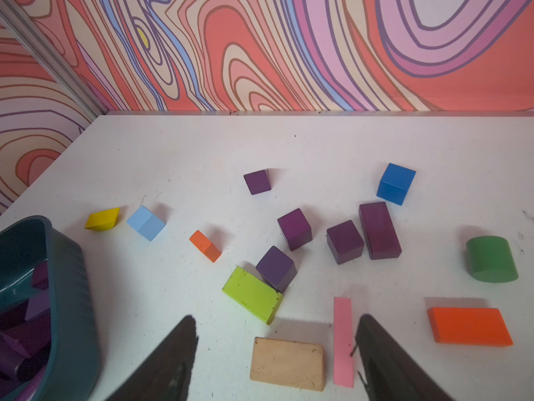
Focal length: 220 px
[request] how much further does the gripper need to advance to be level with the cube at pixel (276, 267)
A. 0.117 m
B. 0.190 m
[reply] A
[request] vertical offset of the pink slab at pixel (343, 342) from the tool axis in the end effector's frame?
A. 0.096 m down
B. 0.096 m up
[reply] A
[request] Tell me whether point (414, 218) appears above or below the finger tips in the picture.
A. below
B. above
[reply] B
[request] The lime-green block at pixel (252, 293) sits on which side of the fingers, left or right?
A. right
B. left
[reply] B
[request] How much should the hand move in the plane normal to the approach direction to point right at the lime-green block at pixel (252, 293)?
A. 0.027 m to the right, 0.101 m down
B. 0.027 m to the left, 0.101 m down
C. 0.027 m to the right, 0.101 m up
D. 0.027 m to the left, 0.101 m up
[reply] B
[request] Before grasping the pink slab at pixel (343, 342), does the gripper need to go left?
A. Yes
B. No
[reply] B
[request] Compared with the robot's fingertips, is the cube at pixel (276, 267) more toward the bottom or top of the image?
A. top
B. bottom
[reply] A
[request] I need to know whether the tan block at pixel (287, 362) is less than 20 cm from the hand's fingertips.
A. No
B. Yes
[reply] B
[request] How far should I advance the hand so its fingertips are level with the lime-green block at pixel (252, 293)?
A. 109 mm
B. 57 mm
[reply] A
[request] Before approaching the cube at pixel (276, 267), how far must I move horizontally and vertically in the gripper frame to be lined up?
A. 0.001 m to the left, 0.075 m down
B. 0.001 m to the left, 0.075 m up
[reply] A
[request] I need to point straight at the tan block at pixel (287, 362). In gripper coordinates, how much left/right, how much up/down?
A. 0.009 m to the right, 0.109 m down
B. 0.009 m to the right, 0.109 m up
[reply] A
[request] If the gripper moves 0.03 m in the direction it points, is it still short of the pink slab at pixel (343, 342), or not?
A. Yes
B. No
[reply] A
